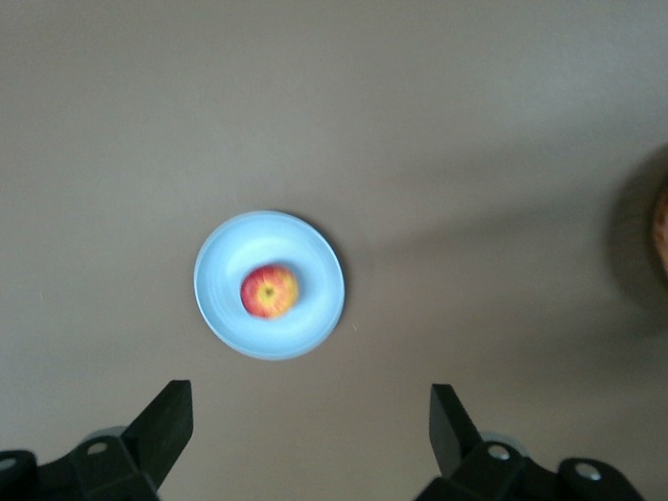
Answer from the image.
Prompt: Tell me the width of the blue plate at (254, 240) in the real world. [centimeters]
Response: 20.0 centimeters

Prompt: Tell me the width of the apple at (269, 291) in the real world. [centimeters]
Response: 6.8 centimeters

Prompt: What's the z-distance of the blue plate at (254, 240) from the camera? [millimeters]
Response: 541 millimeters

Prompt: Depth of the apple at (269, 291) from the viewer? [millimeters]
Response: 490 millimeters

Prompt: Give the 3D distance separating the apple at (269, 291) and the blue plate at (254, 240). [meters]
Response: 0.087 meters

